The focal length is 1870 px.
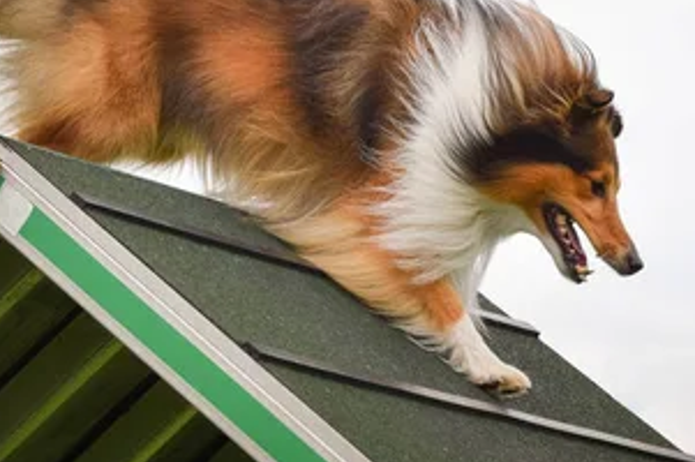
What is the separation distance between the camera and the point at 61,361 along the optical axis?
459 cm

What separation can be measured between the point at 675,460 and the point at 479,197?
118 centimetres

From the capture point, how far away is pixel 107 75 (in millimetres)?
5089

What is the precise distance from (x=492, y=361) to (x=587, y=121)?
0.68m

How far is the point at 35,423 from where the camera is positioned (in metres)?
4.57

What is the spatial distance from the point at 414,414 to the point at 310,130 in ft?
3.56

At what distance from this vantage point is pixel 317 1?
5.13m

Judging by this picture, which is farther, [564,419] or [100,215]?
[564,419]

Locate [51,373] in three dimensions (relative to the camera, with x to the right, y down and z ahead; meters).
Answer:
(-0.71, 0.34, 4.58)

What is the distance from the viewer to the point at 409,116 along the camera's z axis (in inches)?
195

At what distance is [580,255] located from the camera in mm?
4923

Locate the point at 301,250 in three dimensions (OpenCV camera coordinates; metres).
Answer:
(-0.12, 0.05, 4.96)

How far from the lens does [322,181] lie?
5.01 meters

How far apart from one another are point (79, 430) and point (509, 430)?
115 cm

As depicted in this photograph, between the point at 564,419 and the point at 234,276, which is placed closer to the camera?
the point at 234,276

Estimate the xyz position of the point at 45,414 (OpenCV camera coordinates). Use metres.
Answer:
(-0.73, 0.44, 4.57)

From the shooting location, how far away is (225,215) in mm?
4892

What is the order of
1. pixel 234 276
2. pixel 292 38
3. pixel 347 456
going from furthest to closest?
pixel 292 38, pixel 234 276, pixel 347 456

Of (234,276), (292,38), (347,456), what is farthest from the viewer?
(292,38)

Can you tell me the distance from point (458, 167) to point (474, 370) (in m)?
0.53

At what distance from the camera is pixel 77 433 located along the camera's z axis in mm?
4992

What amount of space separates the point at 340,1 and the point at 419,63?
1.03 ft

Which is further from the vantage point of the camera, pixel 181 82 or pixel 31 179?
pixel 181 82
